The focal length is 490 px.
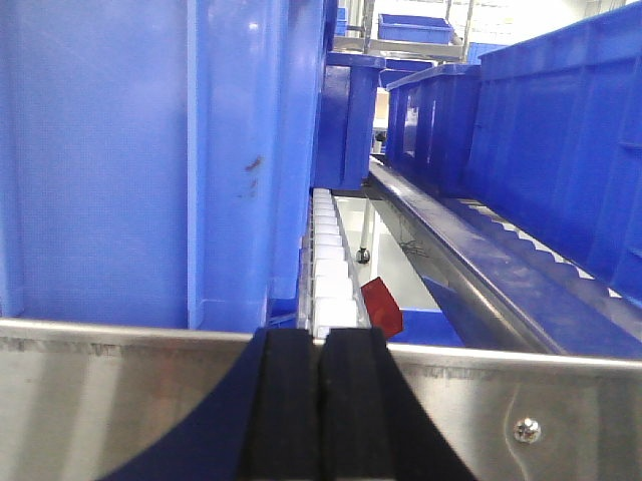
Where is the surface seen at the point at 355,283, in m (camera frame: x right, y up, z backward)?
(0.024, -0.033, -0.250)

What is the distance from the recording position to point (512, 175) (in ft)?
1.594

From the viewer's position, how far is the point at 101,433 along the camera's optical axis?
194 millimetres

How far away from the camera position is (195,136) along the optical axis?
0.579 feet

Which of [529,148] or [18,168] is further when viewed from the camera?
[529,148]

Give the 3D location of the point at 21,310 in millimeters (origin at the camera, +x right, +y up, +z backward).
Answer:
(-117, -38, -205)

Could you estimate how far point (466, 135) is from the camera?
1.997 feet

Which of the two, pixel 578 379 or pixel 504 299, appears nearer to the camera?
pixel 578 379

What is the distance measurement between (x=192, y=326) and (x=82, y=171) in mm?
73

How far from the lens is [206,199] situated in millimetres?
189

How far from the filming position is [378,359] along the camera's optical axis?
9.5 centimetres

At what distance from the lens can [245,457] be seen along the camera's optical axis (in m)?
0.068

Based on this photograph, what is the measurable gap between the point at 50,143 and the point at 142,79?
43 millimetres

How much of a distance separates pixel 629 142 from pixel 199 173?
270 millimetres

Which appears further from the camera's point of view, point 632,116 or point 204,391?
point 632,116

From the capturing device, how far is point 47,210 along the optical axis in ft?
0.633

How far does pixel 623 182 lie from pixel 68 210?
1.034 feet

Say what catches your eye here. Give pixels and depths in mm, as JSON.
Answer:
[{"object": "smooth blue bin wall", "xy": [131, 150], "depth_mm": 184}, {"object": "rail", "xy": [121, 402], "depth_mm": 192}]
